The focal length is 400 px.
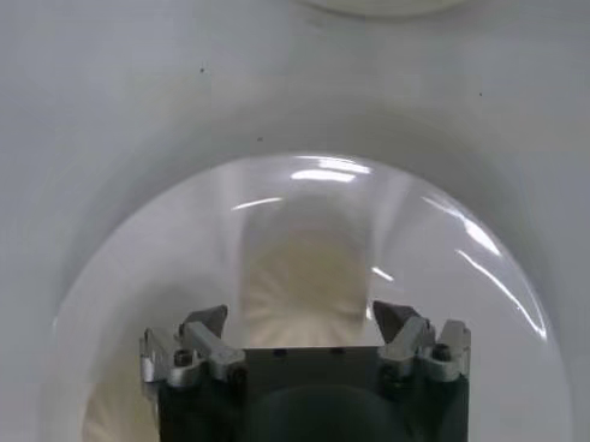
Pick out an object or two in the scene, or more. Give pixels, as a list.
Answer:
- pale bun (304, 292)

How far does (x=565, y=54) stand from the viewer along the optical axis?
278mm

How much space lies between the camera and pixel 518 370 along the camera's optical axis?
0.817ft

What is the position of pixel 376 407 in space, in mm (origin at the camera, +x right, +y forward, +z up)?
(27, 128, -61)

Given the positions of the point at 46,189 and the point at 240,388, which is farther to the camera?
the point at 46,189

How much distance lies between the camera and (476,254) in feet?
0.81

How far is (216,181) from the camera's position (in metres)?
0.24

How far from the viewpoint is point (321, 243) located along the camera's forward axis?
25.3cm

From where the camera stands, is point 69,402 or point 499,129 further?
point 499,129

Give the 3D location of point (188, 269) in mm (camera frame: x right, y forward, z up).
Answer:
(-67, 248, -31)

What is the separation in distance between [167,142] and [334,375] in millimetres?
187

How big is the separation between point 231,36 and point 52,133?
0.445 feet

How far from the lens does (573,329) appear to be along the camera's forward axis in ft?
0.88

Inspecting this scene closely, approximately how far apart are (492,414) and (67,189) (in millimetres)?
314

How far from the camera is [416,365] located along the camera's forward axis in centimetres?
15.6

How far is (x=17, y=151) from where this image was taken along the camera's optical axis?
25.7cm

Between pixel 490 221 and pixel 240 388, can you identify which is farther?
pixel 490 221

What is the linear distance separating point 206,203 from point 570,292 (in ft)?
0.83
